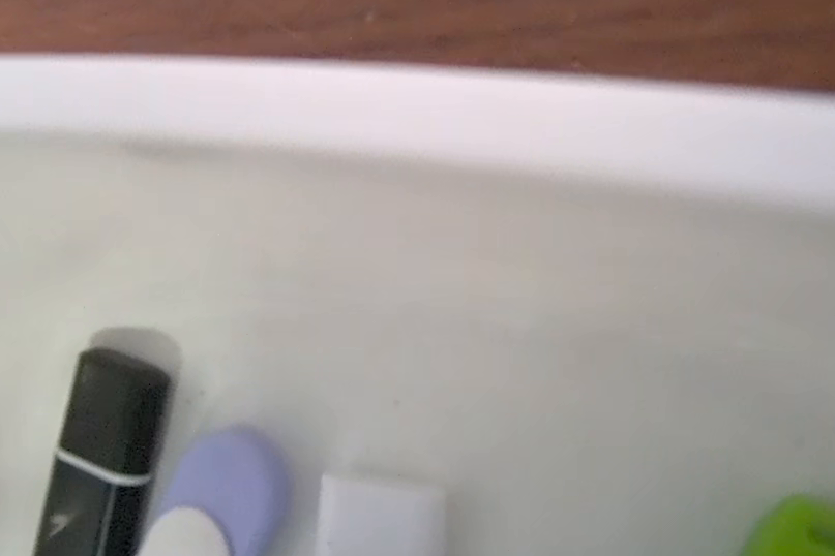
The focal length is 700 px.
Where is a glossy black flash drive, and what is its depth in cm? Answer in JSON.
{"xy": [101, 476], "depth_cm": 12.2}
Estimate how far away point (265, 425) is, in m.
0.123
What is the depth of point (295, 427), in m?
0.121
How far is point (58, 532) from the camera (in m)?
0.125
